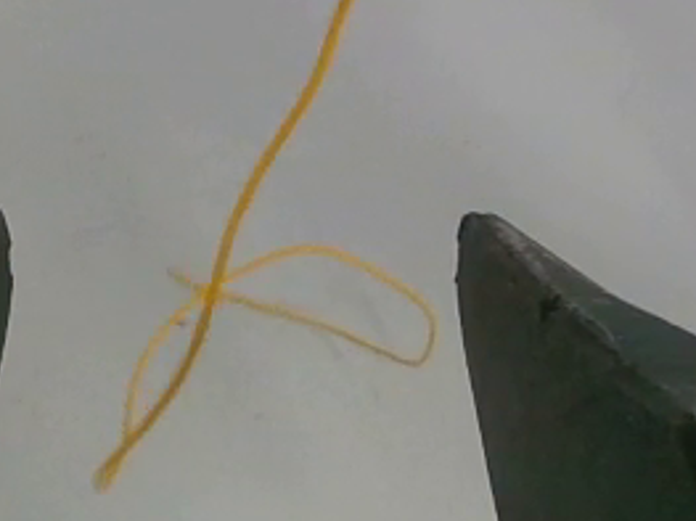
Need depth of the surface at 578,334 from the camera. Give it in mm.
106 mm.
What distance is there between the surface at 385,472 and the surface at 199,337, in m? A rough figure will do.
0.09 m.
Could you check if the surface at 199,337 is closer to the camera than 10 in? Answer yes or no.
No.
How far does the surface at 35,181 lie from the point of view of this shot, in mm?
410 mm.
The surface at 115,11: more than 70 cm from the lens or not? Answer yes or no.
No.
